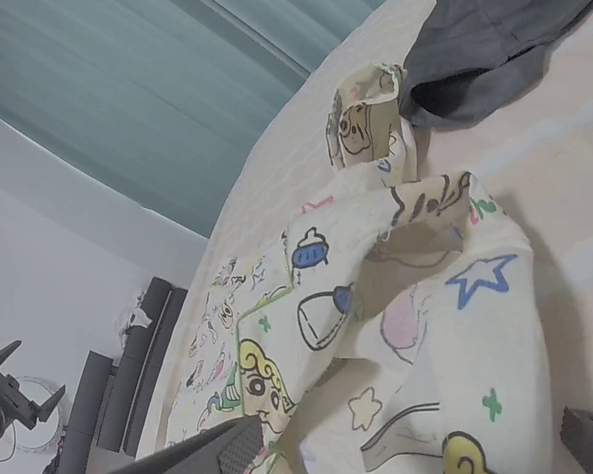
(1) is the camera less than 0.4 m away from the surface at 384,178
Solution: Yes.
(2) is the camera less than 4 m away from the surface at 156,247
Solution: Yes.
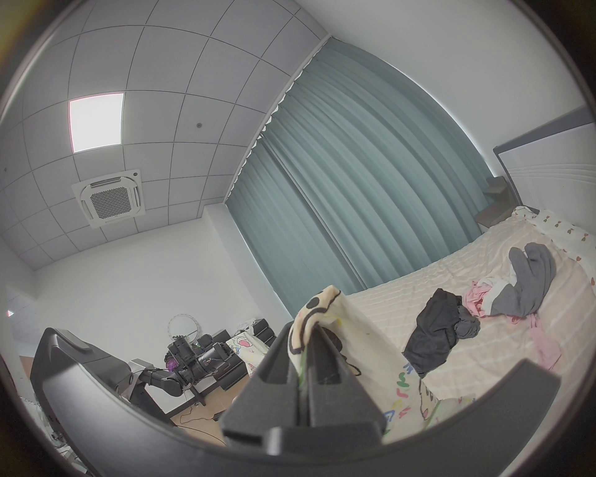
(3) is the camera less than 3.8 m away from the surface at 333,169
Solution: Yes.
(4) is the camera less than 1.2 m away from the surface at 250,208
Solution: No.
